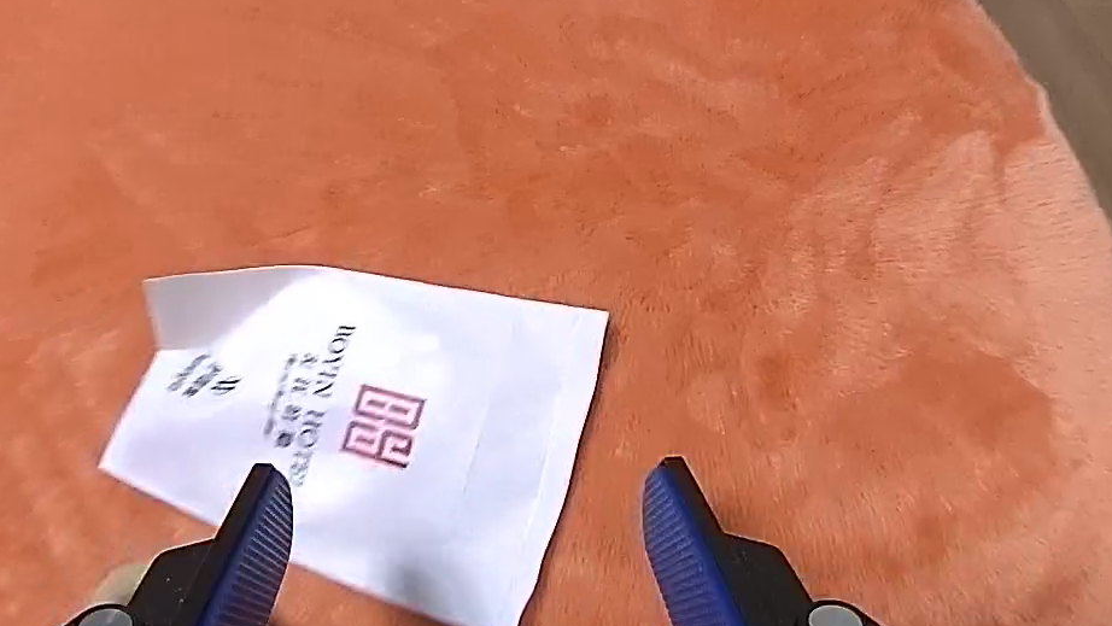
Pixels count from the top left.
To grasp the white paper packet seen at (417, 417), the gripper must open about 6.7 cm.
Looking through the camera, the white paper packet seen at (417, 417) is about 15.3 cm away.
